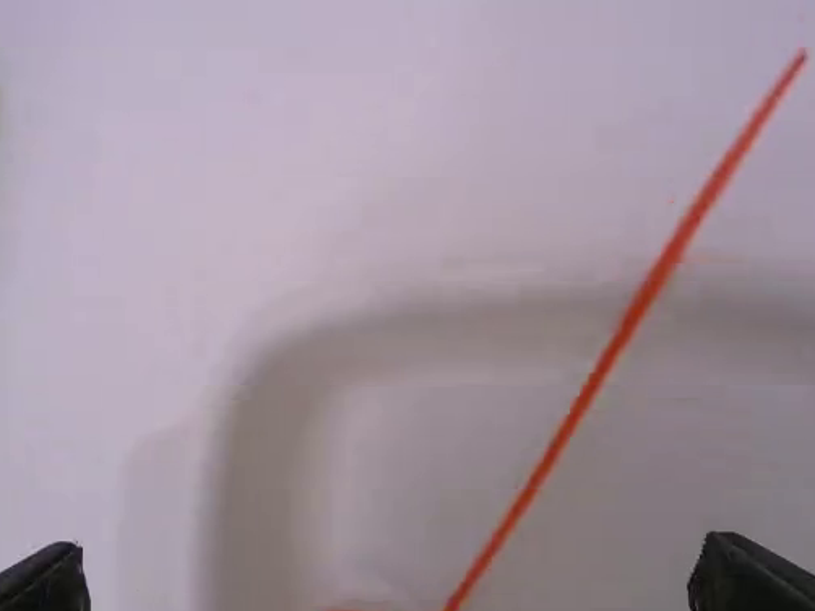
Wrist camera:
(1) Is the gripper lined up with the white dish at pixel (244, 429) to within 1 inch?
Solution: nope
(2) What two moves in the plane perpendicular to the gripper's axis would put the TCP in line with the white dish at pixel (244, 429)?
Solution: left 1.7 inches and down 1.2 inches
